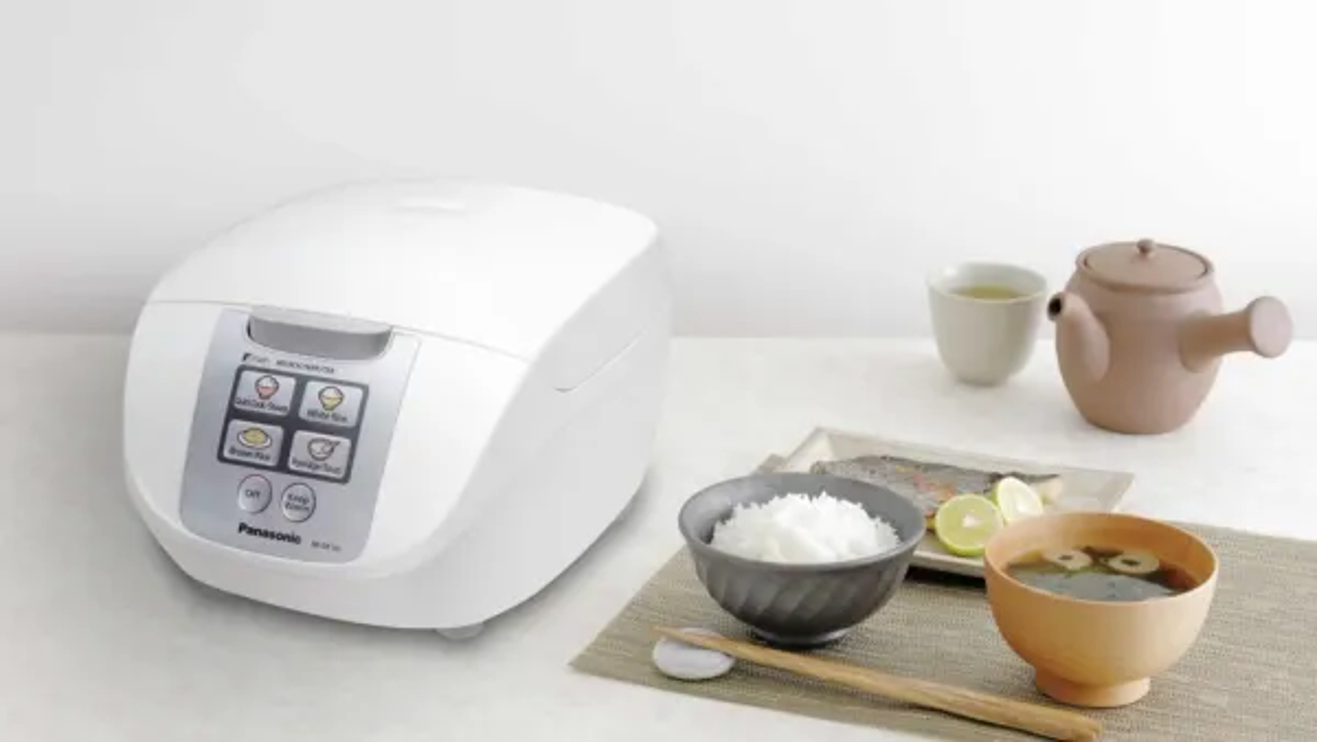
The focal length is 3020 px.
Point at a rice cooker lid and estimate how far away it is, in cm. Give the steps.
Location: (424, 262)
Endpoints: (156, 288), (653, 240)
Apparent size = sqrt((653 - 156)**2 + (288 - 240)**2) = 499 px
Actual size ~ 26.3 cm
Distance = focal length * actual size / apparent size = 3020 * 26.3 / 499 = 159.2 cm
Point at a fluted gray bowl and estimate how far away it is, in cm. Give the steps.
Location: (800, 585)
Endpoints: (692, 554), (907, 567)
Apparent size = sqrt((907 - 692)**2 + (567 - 554)**2) = 215 px
Actual size ~ 10.6 cm
Distance = focal length * actual size / apparent size = 3020 * 10.6 / 215 = 148.9 cm
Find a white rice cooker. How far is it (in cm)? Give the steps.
Location: (400, 398)
Endpoints: (128, 473), (668, 323)
Apparent size = sqrt((668 - 128)**2 + (473 - 323)**2) = 560 px
Actual size ~ 28.6 cm
Distance = focal length * actual size / apparent size = 3020 * 28.6 / 560 = 154.2 cm
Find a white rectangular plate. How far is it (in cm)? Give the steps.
Location: (929, 552)
Endpoints: (784, 459), (1118, 503)
Apparent size = sqrt((1118 - 784)**2 + (503 - 459)**2) = 337 px
Actual size ~ 18.8 cm
Distance = focal length * actual size / apparent size = 3020 * 18.8 / 337 = 168.5 cm
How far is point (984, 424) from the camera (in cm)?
183.4
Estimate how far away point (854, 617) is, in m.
1.50
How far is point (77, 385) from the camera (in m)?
1.90
